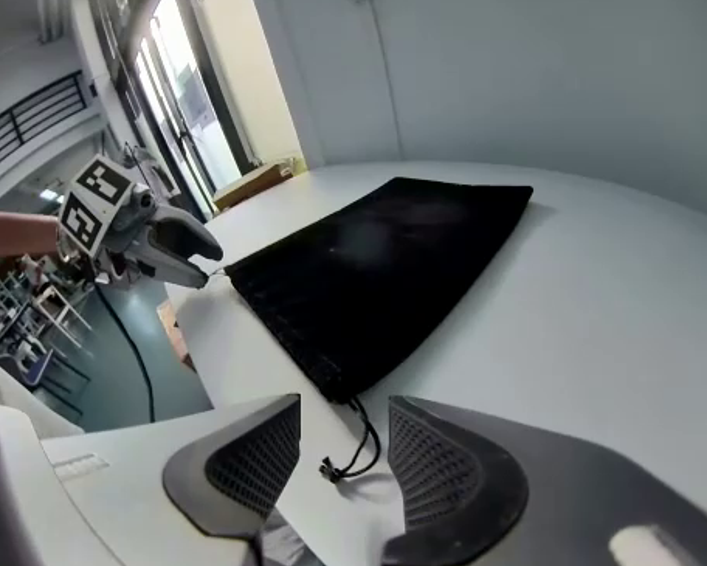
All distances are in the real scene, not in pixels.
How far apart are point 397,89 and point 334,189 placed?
343 millimetres

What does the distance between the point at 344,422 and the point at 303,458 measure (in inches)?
1.32

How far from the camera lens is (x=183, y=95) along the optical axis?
1.395 m

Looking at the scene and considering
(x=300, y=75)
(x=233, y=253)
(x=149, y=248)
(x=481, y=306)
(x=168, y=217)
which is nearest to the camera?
(x=481, y=306)

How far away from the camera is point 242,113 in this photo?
4.202ft

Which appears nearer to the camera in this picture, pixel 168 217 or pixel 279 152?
pixel 168 217

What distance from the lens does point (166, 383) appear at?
3.788 feet

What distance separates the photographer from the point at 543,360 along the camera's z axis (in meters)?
0.130

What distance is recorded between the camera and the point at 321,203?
1.462 ft

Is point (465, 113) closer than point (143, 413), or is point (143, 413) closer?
point (465, 113)

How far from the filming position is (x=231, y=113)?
130.6 cm

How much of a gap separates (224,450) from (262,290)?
19.9 cm

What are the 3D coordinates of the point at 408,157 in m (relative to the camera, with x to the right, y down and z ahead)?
(0.163, -0.364, 0.622)

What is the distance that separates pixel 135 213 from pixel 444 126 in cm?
65.9

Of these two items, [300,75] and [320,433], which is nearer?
[320,433]

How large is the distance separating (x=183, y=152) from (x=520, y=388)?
2861 mm

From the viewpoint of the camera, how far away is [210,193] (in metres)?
2.150

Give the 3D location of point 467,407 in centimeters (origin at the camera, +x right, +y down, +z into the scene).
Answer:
(6.8, 7.4, 12.2)

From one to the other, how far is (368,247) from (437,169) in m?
0.339

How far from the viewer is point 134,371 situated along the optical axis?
130.1cm

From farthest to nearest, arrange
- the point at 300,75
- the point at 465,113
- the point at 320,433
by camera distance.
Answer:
the point at 300,75
the point at 465,113
the point at 320,433

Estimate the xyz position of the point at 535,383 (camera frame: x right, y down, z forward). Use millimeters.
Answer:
(116, 63, 121)

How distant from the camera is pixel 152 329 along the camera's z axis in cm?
161.3
